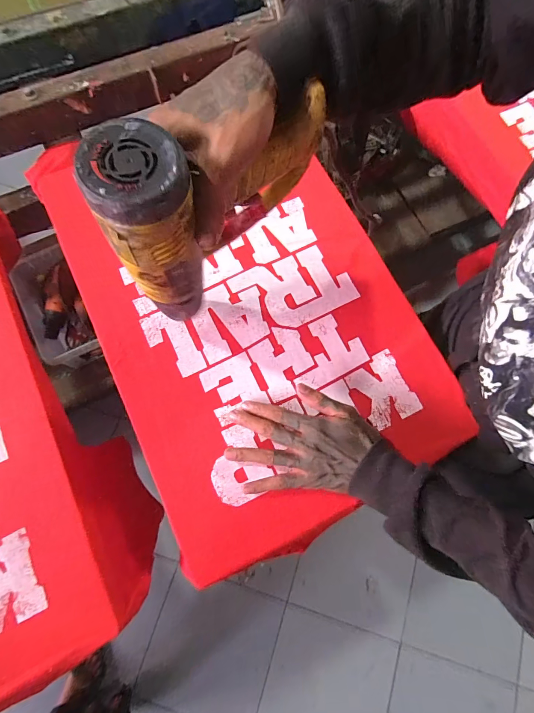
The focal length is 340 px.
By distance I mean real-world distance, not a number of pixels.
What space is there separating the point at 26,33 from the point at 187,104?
519mm

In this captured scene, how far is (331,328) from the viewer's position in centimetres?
46.6

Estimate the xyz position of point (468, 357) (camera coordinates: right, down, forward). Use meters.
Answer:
(0.232, 0.002, 0.395)

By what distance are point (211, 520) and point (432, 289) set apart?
1276 mm

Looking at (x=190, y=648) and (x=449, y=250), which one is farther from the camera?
(x=449, y=250)

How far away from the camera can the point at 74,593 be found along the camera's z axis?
0.367 metres

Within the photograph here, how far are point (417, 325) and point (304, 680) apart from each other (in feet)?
4.168

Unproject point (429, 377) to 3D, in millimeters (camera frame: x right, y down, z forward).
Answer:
(212, 28, 449)

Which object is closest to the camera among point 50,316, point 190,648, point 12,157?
point 12,157

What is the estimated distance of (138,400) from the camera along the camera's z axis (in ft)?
1.392

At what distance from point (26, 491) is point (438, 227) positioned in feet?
4.477

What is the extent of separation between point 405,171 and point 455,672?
1.716 metres

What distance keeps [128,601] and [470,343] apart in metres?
0.492

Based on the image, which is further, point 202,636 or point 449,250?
point 449,250

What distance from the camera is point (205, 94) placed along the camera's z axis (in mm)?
235

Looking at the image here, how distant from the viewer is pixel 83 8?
1.758ft

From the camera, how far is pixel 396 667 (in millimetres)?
1084

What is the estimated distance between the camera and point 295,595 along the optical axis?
3.822 ft

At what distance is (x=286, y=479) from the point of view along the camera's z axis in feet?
1.265

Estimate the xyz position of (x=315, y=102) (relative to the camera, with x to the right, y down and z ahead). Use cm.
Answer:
(3.5, -18.6, 25.4)

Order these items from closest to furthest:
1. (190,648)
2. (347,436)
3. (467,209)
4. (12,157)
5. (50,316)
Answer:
1. (347,436)
2. (12,157)
3. (50,316)
4. (190,648)
5. (467,209)

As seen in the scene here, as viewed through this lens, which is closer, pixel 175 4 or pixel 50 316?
pixel 175 4

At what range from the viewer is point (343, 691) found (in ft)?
3.573
